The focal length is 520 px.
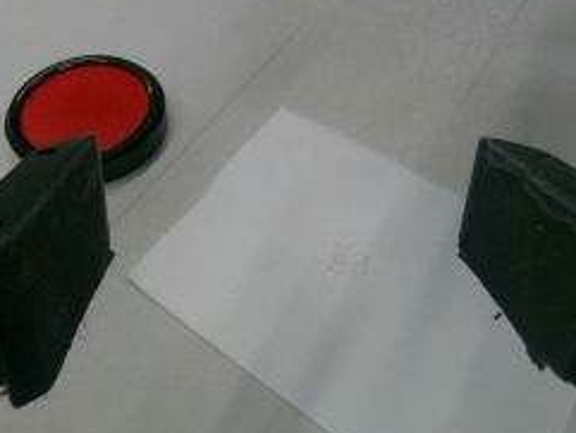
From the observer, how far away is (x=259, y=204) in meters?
0.210

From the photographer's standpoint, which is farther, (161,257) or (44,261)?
(161,257)

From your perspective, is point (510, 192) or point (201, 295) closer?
point (510, 192)

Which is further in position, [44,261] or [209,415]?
[209,415]

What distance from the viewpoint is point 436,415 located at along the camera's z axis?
0.550ft

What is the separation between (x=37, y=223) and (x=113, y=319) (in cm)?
11.1

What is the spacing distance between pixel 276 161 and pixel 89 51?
11.9cm

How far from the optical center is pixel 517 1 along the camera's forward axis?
296mm

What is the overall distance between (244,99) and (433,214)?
0.330 ft

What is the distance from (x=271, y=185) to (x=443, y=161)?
75mm

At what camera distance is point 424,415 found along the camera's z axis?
167 mm

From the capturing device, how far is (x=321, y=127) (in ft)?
0.772

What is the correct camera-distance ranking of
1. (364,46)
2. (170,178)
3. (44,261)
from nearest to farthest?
(44,261)
(170,178)
(364,46)

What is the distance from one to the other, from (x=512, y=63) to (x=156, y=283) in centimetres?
20.4

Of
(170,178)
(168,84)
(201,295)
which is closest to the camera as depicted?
(201,295)

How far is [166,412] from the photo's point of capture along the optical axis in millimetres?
163

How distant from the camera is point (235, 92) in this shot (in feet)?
0.809

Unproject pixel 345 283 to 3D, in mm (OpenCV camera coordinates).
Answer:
(21, 25, 192)

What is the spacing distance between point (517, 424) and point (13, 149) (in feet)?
0.691

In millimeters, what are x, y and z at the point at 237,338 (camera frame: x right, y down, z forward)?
(-17, 42, 178)

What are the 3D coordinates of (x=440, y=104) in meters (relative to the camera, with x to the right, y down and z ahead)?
(0.071, -0.052, 0.247)

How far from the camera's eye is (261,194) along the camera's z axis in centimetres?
21.3

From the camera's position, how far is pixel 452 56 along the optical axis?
0.267 meters
